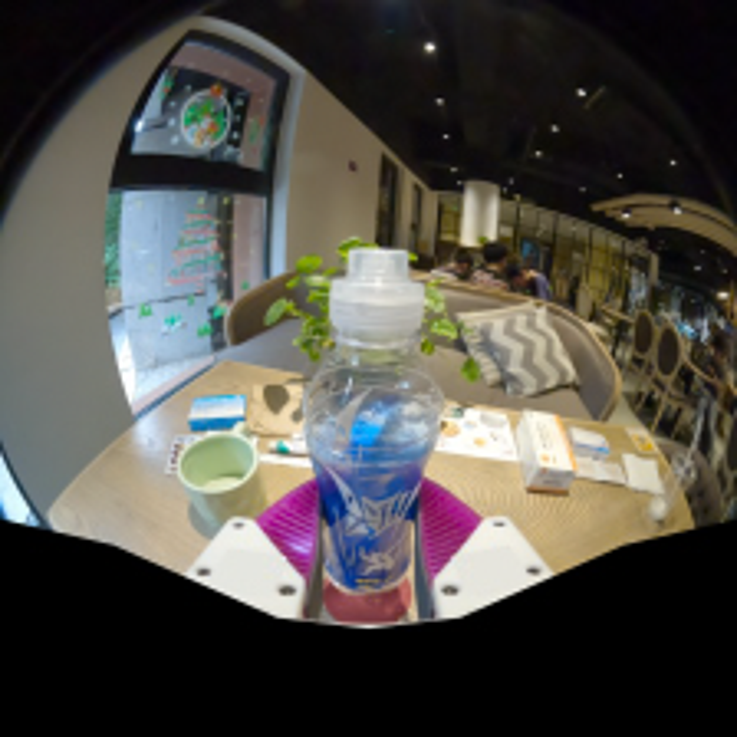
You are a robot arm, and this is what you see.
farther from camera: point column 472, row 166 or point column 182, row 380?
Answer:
Point column 472, row 166
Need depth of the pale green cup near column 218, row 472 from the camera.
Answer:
Roughly 0.32 meters
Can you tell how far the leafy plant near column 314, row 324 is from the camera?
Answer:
Roughly 0.47 meters
